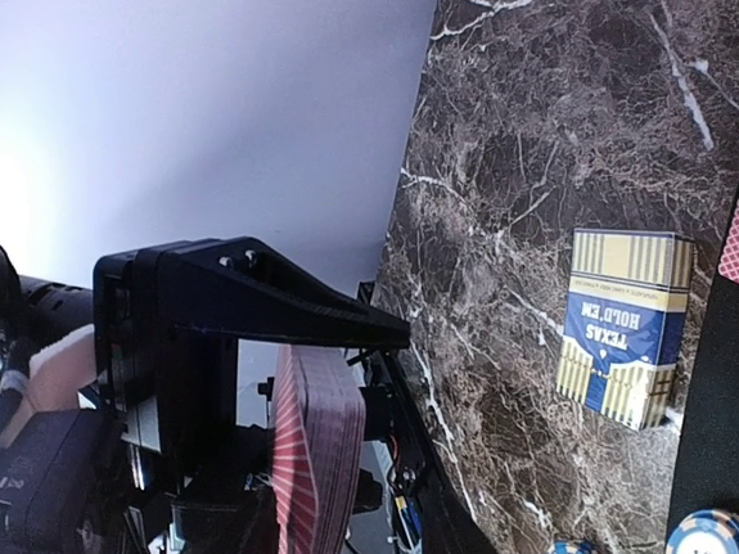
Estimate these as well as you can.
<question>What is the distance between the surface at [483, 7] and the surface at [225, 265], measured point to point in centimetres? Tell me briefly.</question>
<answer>Looks like 34.3 cm.</answer>
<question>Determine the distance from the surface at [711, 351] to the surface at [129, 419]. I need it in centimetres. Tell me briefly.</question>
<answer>About 23.1 cm, straight-line.</answer>
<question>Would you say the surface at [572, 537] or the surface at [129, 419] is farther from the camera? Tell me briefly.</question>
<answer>Farther: the surface at [572, 537]</answer>
